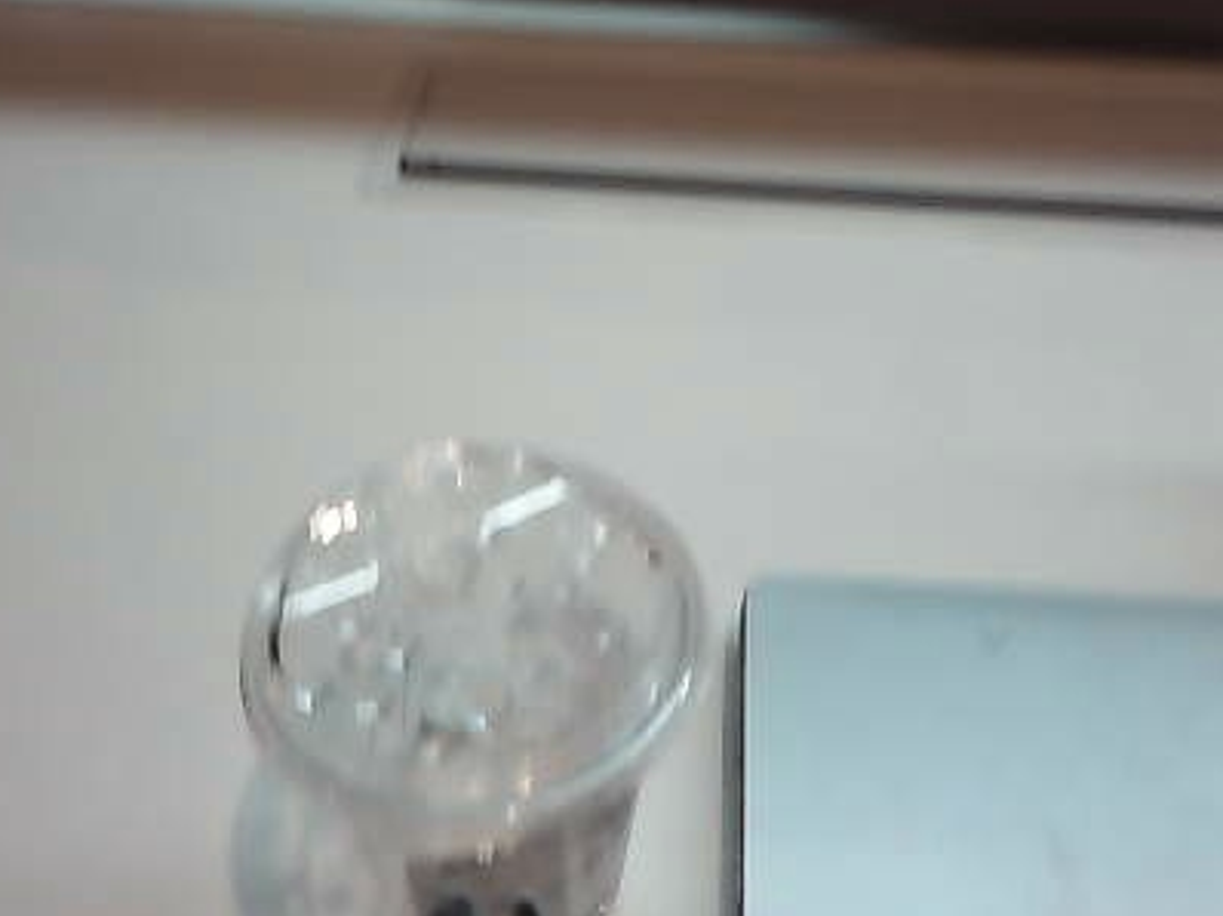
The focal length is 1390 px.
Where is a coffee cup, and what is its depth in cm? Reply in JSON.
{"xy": [471, 668], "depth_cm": 27.3}
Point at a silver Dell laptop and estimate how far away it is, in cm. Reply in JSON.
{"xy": [1092, 852], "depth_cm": 34.5}
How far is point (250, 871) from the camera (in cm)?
35.9
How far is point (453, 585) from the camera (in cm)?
28.6
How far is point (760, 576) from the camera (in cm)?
43.6
